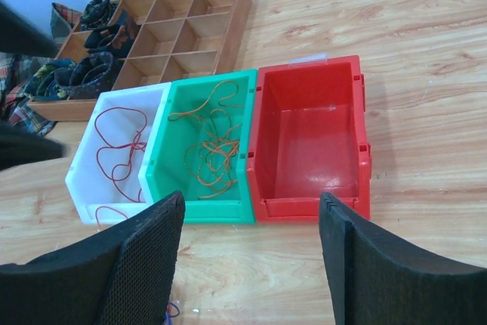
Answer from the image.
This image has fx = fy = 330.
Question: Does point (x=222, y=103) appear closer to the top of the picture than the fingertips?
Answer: yes

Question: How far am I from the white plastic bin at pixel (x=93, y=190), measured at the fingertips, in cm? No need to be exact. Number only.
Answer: 36

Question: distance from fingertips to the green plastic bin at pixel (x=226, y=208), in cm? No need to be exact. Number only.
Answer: 22

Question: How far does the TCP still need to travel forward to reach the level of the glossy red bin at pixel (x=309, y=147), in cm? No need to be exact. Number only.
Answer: 20

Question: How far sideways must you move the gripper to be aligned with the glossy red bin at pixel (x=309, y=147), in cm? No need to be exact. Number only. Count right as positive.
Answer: 6

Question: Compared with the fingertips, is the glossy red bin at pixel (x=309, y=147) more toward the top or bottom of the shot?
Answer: top

